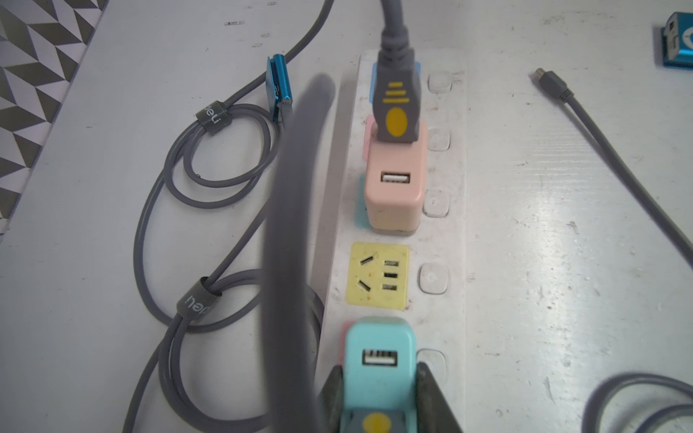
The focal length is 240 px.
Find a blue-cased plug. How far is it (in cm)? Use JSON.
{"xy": [278, 86], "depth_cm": 18.9}
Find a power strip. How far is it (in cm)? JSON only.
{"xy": [434, 313], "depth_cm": 12.7}
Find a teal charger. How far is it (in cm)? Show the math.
Pixel: (371, 370)
Opposite edges: (343, 374), (415, 375)
Size in the image = √((415 − 343)² + (375 − 374)²) = 72 px
Real size ≈ 2.5 cm
Distance from the camera = focal length × real size ÷ size in the image = 240 × 2.5 ÷ 72 = 8.3 cm
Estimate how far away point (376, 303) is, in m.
0.129
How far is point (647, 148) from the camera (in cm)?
17.1
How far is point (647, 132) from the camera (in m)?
0.173
